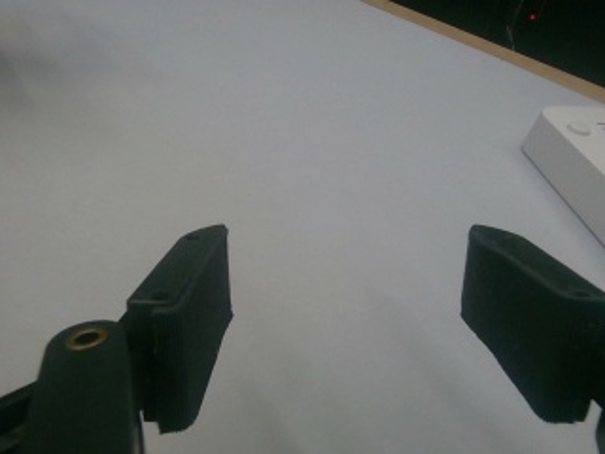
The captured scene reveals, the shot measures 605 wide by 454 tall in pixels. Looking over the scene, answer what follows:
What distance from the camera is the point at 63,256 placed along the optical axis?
0.639 ft

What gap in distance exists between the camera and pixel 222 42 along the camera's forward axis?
40.1 centimetres

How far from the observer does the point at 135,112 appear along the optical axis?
0.294 m

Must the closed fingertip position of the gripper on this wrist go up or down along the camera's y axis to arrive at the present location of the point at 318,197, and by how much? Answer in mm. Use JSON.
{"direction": "up", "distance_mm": 24}

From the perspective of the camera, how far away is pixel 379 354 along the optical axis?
0.175 m

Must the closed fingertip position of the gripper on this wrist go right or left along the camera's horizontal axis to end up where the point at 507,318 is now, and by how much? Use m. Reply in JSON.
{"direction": "right", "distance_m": 0.033}

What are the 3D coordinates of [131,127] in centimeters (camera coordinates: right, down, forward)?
(-11.7, -6.8, 27.9)

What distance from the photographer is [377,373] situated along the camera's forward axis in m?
0.169

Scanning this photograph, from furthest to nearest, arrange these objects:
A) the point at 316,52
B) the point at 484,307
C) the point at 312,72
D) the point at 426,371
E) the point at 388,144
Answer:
the point at 316,52 → the point at 312,72 → the point at 388,144 → the point at 426,371 → the point at 484,307

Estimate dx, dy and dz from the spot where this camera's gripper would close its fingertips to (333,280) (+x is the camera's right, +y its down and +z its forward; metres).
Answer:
(0.007, 0.020, 0.089)

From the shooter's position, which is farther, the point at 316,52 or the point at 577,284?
the point at 316,52

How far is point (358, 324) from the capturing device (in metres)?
0.185

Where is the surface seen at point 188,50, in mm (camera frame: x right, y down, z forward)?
(-107, -165, 381)

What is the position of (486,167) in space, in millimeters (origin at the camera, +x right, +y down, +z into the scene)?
(128, -41, 285)

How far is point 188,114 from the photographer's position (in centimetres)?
30.0

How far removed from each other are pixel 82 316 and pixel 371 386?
0.406 feet

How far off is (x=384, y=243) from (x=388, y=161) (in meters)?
0.079

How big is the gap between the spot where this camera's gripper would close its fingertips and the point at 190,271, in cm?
4.6

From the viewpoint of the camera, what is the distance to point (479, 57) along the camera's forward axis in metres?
0.434

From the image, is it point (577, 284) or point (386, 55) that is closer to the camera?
point (577, 284)

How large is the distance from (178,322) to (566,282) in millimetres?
67

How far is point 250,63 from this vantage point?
14.62 inches

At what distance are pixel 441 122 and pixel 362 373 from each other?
0.229 m

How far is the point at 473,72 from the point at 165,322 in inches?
16.55

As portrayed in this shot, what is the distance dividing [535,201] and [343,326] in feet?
0.541

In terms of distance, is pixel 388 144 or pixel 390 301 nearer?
pixel 390 301

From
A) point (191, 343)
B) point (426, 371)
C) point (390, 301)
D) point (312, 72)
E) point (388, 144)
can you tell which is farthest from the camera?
point (312, 72)
